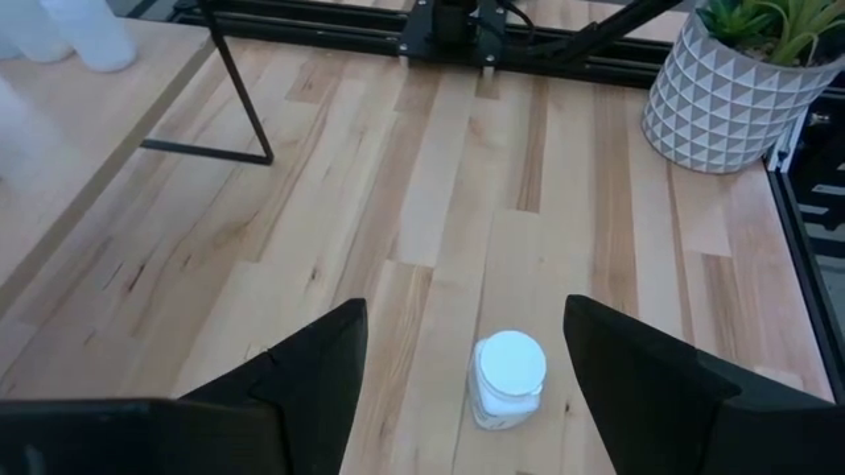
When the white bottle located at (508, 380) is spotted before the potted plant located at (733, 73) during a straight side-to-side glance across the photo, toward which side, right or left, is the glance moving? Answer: Right
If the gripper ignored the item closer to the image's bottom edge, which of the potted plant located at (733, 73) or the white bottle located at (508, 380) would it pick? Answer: The potted plant
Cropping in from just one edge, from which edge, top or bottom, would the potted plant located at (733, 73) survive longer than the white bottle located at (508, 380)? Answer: Bottom
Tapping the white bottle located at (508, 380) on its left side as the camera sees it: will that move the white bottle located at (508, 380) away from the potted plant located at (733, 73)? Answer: No
